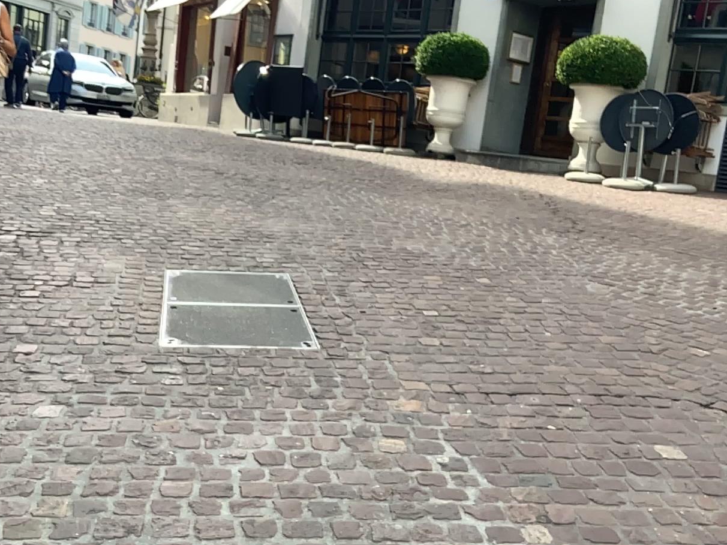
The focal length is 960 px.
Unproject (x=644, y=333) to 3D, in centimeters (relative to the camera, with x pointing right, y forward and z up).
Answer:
(136, 463, -30)

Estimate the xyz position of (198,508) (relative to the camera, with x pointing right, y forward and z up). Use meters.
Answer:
(-0.44, 2.55, -0.63)

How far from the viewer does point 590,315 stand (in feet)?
16.0

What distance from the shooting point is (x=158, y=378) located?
137 inches

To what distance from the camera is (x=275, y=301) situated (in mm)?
4618

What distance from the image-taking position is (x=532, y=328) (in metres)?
4.55

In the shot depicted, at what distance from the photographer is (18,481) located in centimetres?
262

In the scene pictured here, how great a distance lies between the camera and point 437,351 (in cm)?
410

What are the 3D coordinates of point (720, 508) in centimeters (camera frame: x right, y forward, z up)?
(105, 283, -70)

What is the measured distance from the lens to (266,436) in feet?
10.0

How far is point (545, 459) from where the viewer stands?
10.1ft

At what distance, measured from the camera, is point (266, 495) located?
266 cm
